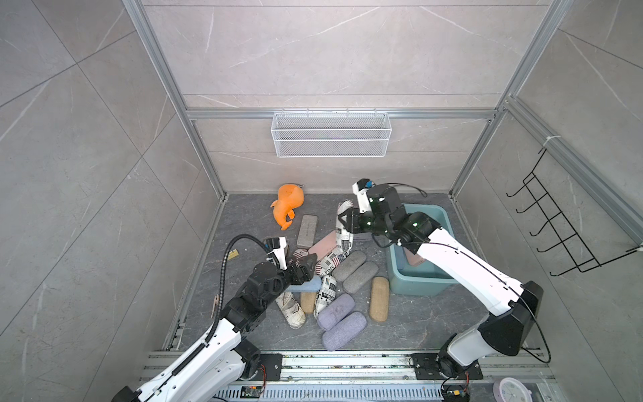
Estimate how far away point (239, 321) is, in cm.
53.8
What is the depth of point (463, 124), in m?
0.992
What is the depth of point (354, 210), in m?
0.646
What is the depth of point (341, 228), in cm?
72.7
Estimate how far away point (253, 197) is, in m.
1.217
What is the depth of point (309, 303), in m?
0.849
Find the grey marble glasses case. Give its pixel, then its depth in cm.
(310, 222), 108.2 cm
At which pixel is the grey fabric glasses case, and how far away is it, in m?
(364, 274), 0.916 m
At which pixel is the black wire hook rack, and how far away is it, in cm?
(582, 257), 66.1 cm
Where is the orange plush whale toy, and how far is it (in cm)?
(290, 197), 111.4 cm
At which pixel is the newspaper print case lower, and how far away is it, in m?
(328, 293), 0.860 m
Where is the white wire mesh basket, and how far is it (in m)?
(294, 137), 0.901 m
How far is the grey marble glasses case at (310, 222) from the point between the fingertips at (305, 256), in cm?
33.1
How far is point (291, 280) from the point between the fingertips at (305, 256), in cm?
10.8
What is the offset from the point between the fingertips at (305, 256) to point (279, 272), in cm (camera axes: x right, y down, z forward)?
-6.1, 2.5, -10.2
